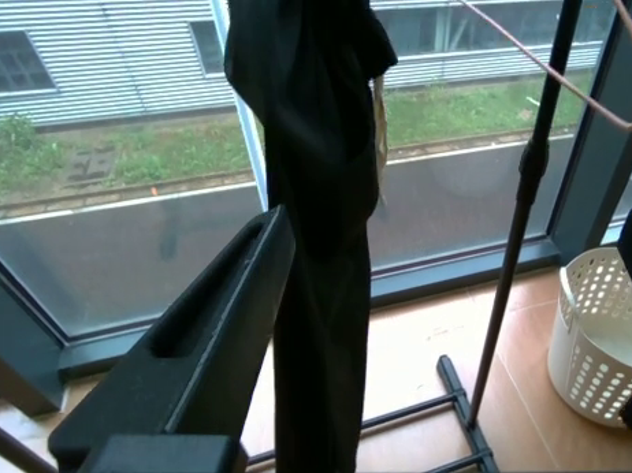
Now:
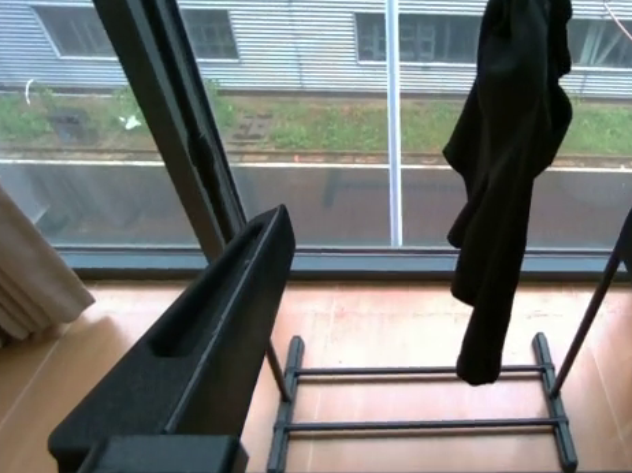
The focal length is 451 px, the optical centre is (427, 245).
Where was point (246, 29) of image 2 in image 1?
[57, 52]
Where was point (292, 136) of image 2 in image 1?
[143, 167]
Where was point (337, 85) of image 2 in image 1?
[185, 104]
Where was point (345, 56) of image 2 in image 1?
[189, 71]
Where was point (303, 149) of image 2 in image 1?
[159, 180]
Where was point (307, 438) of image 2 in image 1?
out of view
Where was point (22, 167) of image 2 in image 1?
out of view
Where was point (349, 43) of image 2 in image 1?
[190, 55]
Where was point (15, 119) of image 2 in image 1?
out of view
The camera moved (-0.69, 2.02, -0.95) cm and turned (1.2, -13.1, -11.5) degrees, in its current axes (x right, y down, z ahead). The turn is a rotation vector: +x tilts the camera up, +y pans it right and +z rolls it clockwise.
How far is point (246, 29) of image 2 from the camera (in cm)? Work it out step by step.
In image 1: (57, 52)
Lens distortion: small
Corrected for the turn = (57, 52) rotated by (-1.2, 13.1, 11.5) degrees = (243, 36)
Parallax in y = 36 - 29 = 7 px, too small to triangulate
Estimated depth ~ 87.2 cm
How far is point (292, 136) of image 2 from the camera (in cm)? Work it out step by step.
In image 1: (143, 167)
Lens distortion: small
Corrected for the turn = (143, 167) rotated by (-1.2, 13.1, 11.5) degrees = (288, 144)
Parallax in y = 144 - 136 = 8 px, too small to triangulate
Estimated depth ~ 103.7 cm
